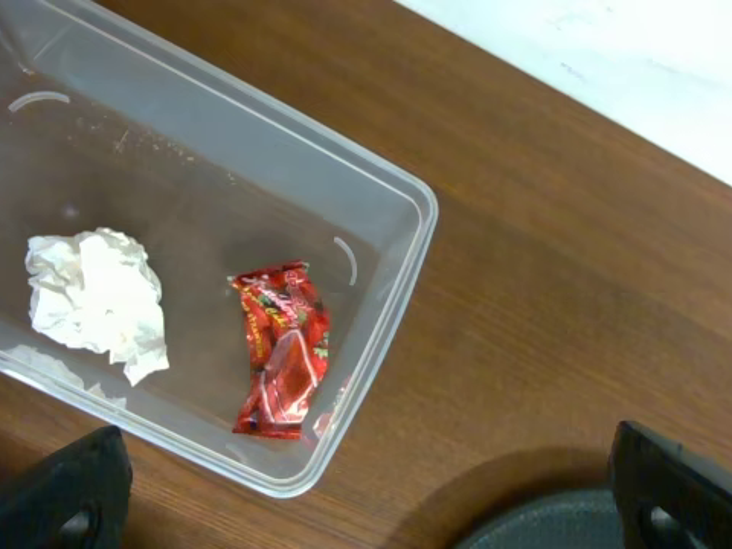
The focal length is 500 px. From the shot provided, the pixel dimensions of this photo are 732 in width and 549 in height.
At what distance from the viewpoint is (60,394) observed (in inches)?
11.21

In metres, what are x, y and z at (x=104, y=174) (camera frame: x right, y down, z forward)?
(-0.184, -0.070, 0.350)

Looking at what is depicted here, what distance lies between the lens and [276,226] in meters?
0.365

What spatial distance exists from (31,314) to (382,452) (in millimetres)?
240

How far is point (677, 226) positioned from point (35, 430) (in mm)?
522

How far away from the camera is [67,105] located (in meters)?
0.357

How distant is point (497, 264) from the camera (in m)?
0.395

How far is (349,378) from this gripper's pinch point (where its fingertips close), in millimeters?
181

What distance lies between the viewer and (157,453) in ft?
1.030

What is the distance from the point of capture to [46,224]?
33.5 centimetres

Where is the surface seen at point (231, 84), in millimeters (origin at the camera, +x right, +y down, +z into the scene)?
(-79, -111, 291)

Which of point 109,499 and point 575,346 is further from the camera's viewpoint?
point 575,346

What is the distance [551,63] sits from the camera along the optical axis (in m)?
0.427

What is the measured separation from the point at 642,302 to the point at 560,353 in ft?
0.307

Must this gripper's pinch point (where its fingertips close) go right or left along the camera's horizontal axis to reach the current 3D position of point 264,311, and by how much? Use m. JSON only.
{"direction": "left", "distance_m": 0.066}

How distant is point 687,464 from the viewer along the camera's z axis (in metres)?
0.076

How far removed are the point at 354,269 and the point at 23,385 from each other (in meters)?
0.226

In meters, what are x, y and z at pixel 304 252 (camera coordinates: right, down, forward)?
(-0.045, -0.016, 0.364)

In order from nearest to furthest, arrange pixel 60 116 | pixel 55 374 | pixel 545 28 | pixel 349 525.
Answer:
pixel 55 374 → pixel 349 525 → pixel 60 116 → pixel 545 28

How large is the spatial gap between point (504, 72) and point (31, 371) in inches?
16.82

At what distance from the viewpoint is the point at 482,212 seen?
0.404 meters

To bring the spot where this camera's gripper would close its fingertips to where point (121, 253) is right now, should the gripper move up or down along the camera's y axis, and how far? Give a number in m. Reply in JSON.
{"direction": "up", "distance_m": 0.046}

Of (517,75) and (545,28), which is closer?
(545,28)

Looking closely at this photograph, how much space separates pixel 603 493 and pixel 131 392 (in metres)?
0.335

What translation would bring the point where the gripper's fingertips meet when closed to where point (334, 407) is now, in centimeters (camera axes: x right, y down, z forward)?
(-1.6, 3.5, 15.9)

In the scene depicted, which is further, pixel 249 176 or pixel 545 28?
pixel 545 28

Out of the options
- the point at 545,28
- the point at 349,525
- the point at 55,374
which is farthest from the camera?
the point at 545,28
